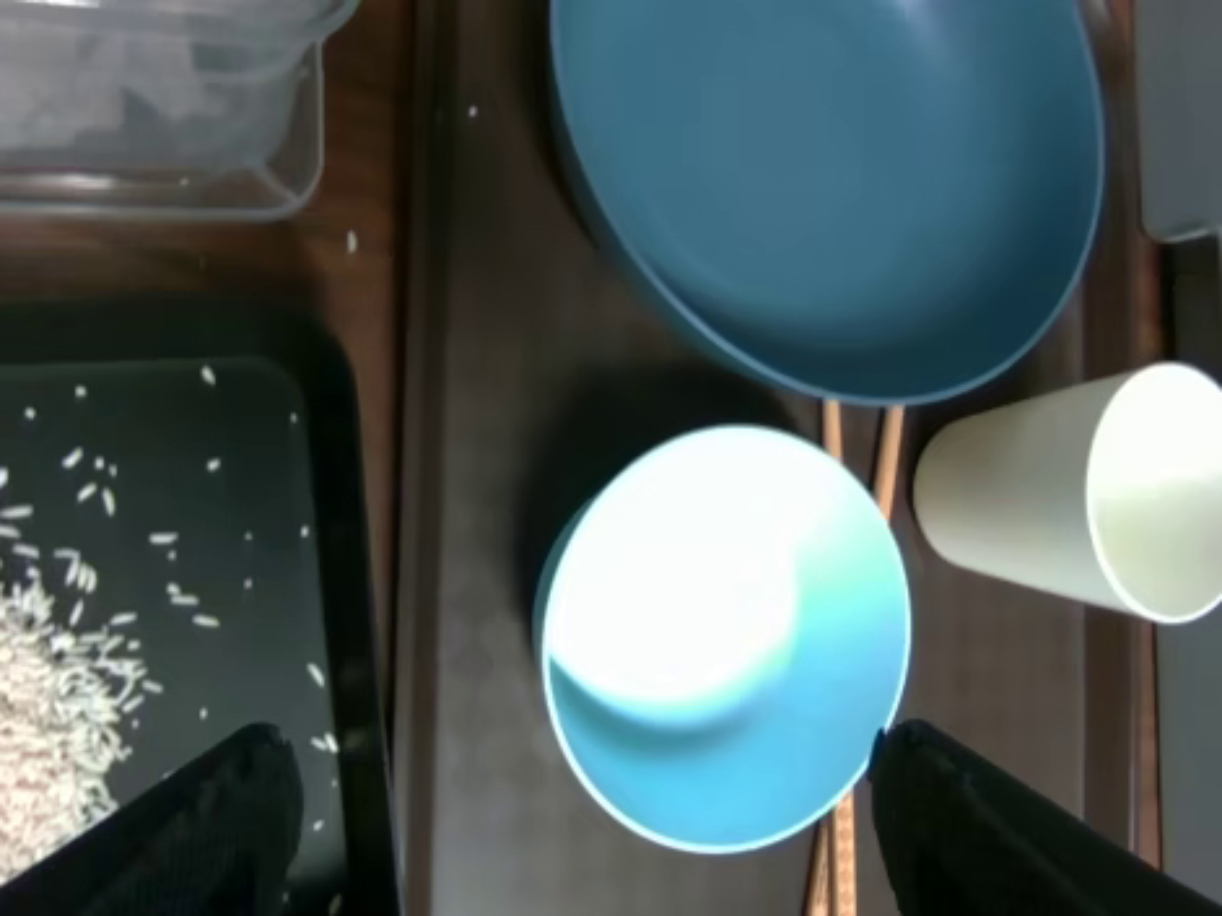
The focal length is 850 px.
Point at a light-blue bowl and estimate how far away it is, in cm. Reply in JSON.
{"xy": [719, 621], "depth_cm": 28.6}
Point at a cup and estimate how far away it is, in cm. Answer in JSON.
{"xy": [1088, 483], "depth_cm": 23.7}
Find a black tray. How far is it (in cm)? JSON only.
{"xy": [265, 517], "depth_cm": 23.8}
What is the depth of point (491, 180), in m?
0.27
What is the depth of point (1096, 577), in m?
0.24
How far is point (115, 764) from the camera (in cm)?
22.2
